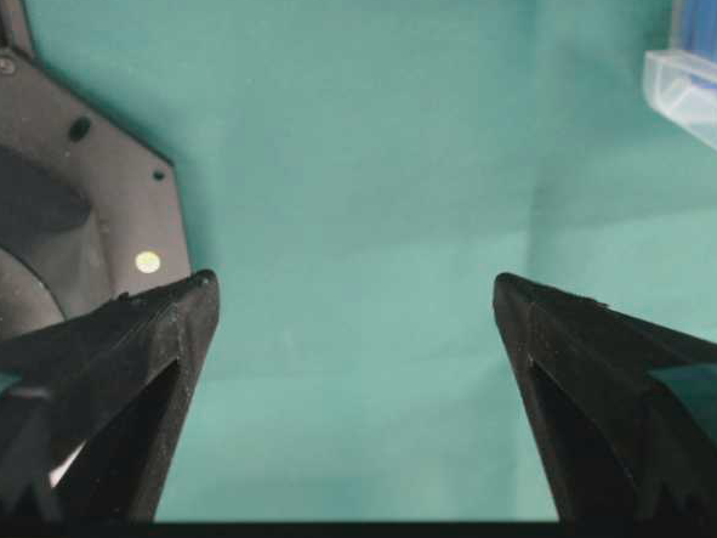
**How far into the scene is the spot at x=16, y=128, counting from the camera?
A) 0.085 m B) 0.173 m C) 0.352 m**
C

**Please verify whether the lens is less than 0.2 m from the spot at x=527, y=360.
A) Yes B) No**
A

